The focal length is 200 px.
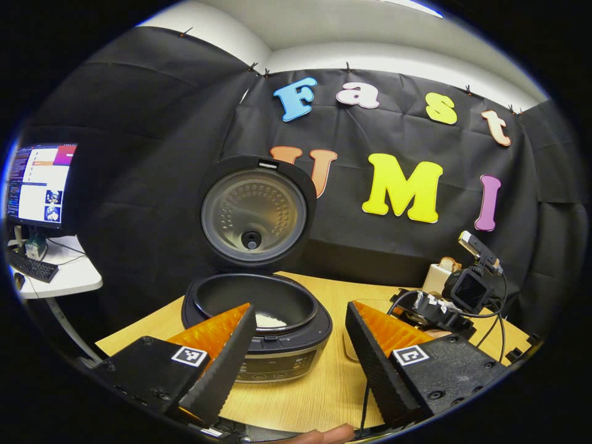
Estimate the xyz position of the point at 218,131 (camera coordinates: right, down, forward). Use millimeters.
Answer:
(-421, -552, 903)

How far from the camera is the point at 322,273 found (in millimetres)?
830

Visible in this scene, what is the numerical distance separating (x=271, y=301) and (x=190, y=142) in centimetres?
88.4

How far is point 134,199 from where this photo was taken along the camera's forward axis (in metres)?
0.623

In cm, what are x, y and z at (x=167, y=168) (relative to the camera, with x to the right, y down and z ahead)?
(-58.4, -27.7, 72.5)

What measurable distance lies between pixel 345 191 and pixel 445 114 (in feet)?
2.349

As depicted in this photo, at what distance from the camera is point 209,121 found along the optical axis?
32.99 inches

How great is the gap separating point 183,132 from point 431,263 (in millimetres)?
1308

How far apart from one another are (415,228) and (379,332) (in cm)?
75.0

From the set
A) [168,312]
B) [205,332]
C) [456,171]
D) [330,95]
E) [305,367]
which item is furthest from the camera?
[330,95]

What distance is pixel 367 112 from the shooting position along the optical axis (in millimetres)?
762

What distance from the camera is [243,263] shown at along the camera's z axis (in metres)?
0.358

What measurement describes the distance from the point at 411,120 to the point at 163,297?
1551mm

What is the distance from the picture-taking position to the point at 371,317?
0.109 meters

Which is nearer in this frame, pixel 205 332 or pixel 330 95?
pixel 205 332

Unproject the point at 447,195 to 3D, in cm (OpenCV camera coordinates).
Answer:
(63.1, -13.0, 64.1)

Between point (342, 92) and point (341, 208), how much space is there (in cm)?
72.0

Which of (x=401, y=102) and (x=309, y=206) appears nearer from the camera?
(x=309, y=206)

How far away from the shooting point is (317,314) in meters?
0.257

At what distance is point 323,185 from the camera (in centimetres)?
82.7

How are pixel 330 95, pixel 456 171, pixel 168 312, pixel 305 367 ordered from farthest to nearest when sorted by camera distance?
pixel 330 95 → pixel 456 171 → pixel 168 312 → pixel 305 367

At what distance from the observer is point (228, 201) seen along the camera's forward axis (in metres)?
0.327
